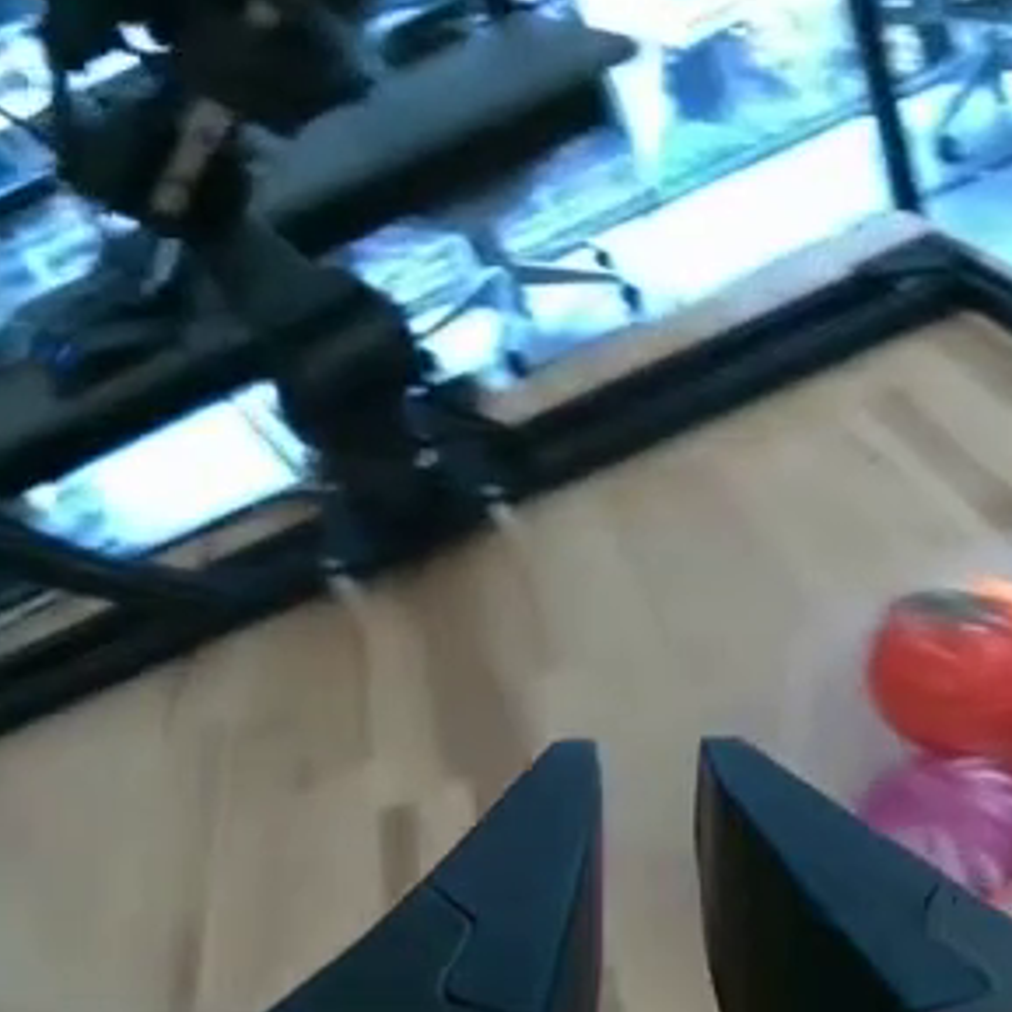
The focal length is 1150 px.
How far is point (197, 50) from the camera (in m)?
0.433
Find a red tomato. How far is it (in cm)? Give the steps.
Pixel: (957, 656)
Opposite edges: (929, 746), (984, 598)
Size in pixels = √((984 - 929)² + (746 - 598)²) = 158 px
Physical size ≈ 5.0 cm
Distance from the camera = focal length · physical size / size in pixels = 1150 · 5.0 / 158 = 36.4 cm
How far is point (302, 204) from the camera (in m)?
0.999
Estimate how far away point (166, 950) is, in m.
0.504
